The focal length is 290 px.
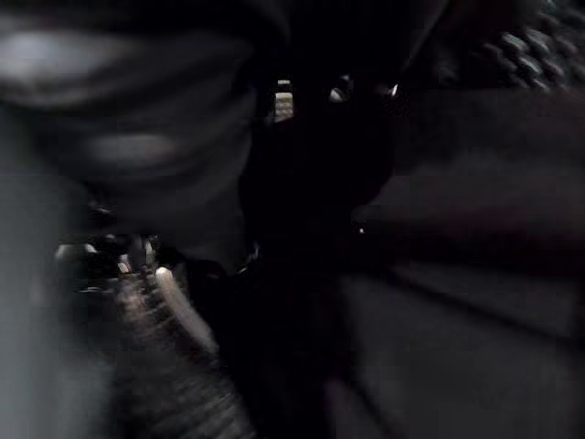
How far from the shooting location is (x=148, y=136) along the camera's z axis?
63 millimetres

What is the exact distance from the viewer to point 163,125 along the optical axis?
6.7 centimetres

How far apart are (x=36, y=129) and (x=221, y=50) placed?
0.039 meters

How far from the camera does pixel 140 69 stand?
0.057 metres

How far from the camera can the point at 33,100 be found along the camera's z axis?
0.054m

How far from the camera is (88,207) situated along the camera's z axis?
2.03 inches

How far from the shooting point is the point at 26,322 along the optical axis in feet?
0.163

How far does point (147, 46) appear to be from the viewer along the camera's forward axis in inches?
2.17

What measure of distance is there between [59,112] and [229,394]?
6.3cm

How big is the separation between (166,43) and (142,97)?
11 mm

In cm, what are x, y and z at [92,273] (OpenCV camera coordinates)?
(-3.6, 0.8, 5.7)

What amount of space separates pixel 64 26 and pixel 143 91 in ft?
0.050

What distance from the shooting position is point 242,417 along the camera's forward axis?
0.059 m

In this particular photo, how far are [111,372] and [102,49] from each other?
6.1 centimetres

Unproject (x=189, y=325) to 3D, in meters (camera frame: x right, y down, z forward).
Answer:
(-0.018, 0.019, 0.058)

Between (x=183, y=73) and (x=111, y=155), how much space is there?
0.023 m

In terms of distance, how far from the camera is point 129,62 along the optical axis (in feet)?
0.181

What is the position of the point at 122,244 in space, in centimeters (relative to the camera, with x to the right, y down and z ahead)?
(-3.1, 0.3, 5.9)
